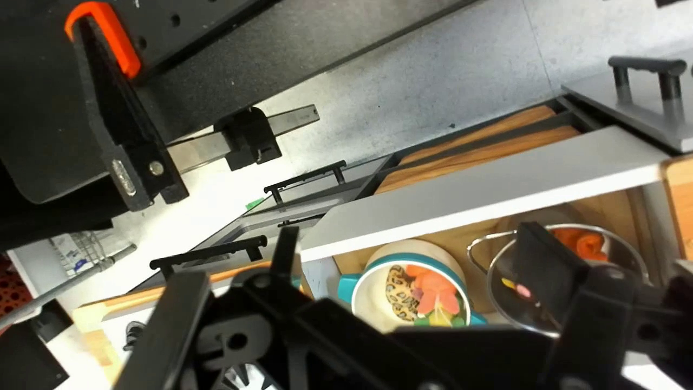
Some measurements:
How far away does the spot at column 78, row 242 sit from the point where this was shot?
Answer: 133.1 centimeters
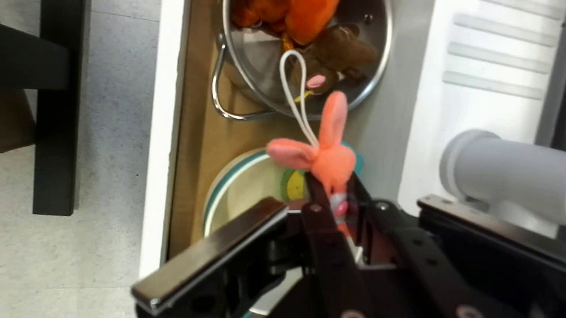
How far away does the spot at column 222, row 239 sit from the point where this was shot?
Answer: 10.4 centimeters
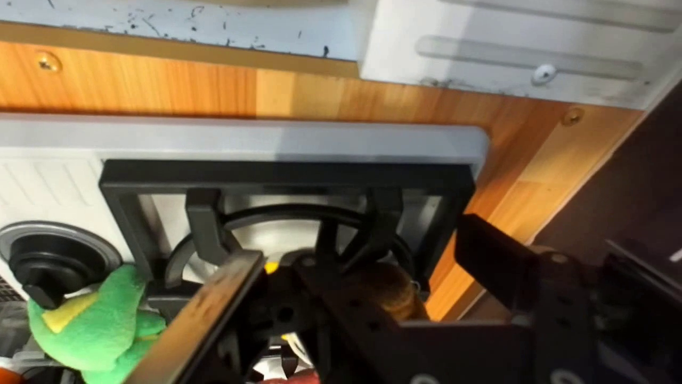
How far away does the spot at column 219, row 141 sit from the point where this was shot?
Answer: 13.9 centimeters
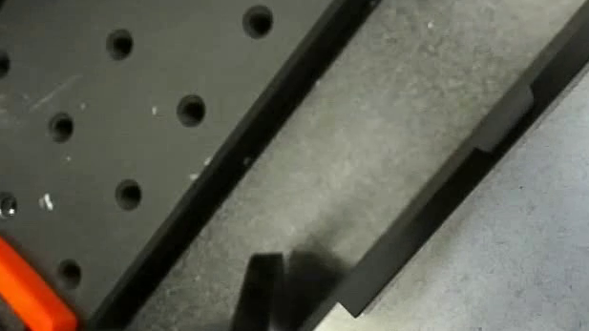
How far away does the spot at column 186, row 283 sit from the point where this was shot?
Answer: 18.7 centimeters
